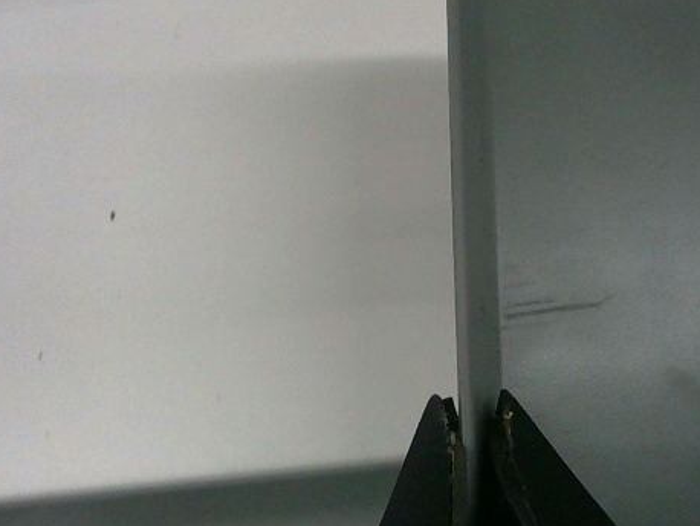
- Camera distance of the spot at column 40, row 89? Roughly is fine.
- The camera is 0.32 m from the spot at column 40, row 89.
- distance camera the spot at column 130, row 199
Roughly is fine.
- About 0.28 m.
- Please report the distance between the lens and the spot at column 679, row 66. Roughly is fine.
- Its depth is about 0.12 m.
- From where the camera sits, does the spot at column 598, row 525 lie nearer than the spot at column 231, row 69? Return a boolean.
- true
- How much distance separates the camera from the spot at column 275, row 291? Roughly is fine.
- 0.26 m.
